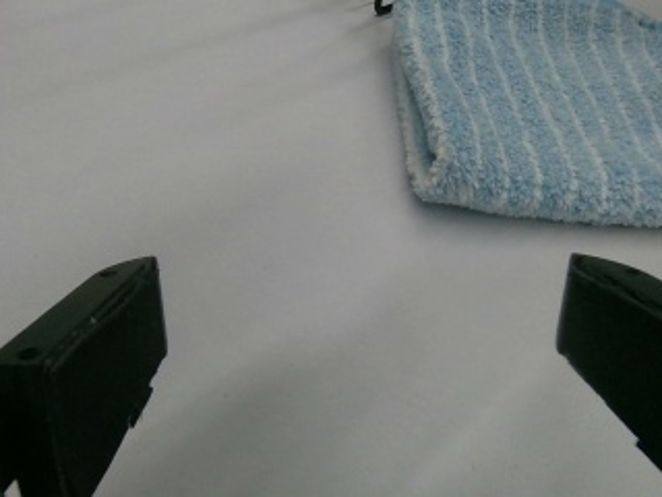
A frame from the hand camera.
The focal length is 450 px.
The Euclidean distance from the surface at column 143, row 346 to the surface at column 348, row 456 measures 7cm.
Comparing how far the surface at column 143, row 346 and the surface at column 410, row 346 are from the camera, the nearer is the surface at column 143, row 346.
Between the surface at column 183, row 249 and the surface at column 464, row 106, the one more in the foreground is the surface at column 183, row 249.
